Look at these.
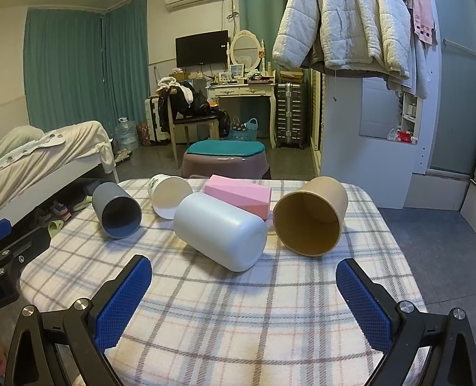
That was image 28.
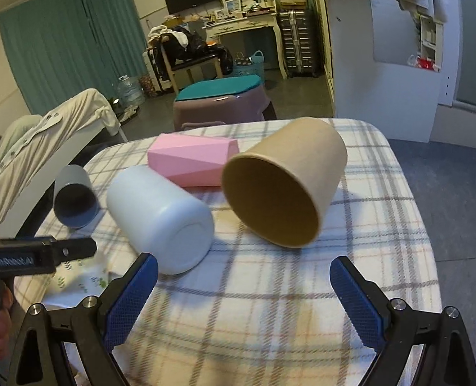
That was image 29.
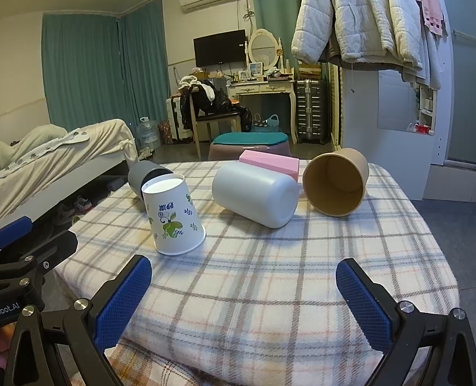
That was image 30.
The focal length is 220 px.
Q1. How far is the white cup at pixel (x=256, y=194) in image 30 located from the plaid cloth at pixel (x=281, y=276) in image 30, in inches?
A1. 3.9 inches.

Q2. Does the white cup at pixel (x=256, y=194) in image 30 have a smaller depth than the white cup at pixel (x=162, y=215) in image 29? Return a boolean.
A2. False

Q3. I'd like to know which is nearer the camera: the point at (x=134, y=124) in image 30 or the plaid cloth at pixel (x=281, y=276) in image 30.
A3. The plaid cloth at pixel (x=281, y=276) in image 30.

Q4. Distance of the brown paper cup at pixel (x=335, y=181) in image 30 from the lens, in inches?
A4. 13.1 inches.

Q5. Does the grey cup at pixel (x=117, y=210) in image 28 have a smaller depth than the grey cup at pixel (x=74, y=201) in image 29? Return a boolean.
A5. False

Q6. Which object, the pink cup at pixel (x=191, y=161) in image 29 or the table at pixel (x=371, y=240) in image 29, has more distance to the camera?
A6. The pink cup.

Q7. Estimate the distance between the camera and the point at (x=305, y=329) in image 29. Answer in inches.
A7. 5.1 inches.

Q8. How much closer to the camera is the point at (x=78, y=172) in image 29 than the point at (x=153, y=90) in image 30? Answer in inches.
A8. 113.7 inches.

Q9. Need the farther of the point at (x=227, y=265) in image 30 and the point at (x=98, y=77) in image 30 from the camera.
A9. The point at (x=98, y=77) in image 30.

